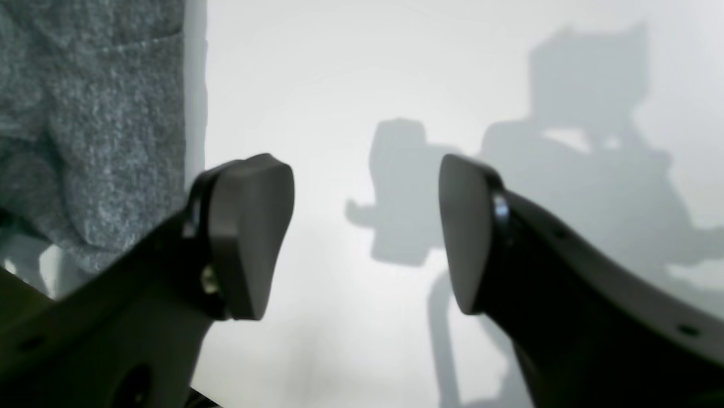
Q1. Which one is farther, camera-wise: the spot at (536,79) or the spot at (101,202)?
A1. The spot at (101,202).

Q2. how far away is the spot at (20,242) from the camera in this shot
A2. 11.7 inches.

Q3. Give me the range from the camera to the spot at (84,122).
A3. 9.1 inches.

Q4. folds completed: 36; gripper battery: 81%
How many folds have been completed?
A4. 36 folds have been completed.

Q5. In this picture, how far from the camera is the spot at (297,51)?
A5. 8.9 inches.

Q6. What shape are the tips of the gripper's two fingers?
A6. They are blocky, with flat faces and rounded corners.

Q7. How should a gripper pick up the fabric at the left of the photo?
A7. Pinch a fold and lift gently.

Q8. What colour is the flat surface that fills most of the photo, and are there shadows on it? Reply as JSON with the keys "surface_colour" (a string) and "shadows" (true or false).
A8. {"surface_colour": "white", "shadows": true}

